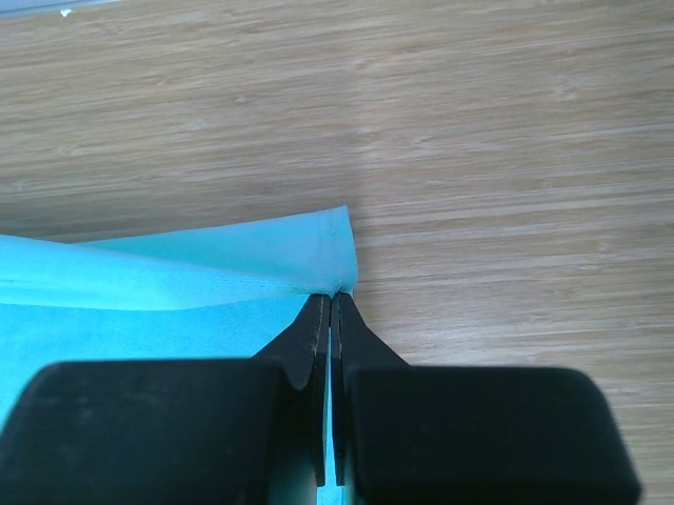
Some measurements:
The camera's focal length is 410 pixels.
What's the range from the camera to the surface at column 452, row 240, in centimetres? about 21 cm
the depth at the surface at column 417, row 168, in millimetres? about 214 mm
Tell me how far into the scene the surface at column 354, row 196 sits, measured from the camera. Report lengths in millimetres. about 217 mm
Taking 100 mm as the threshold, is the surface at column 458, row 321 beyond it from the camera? yes
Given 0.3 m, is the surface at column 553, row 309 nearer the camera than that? yes
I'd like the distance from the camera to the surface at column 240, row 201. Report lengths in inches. about 9 in
